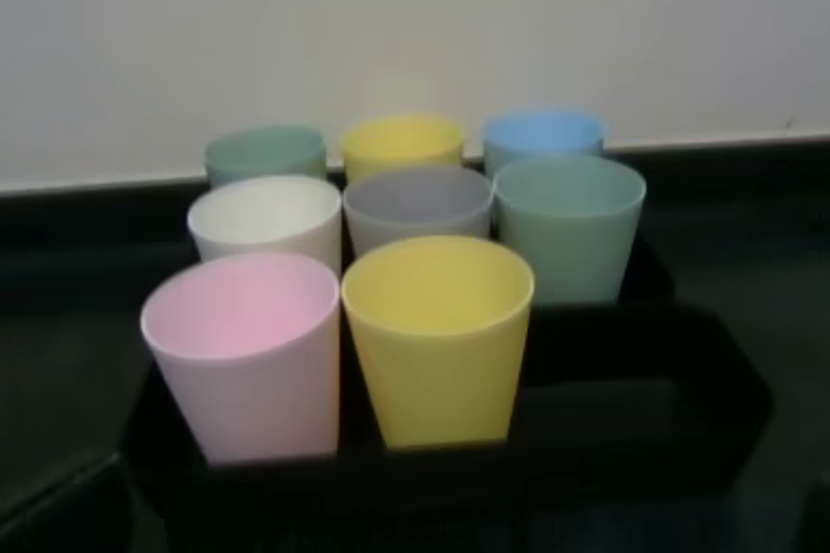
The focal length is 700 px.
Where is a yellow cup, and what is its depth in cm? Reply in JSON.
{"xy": [437, 288], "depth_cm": 32.5}
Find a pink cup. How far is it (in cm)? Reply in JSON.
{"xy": [241, 316], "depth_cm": 31.5}
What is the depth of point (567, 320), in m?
0.343
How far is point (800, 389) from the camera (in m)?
0.356
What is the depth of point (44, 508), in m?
0.079
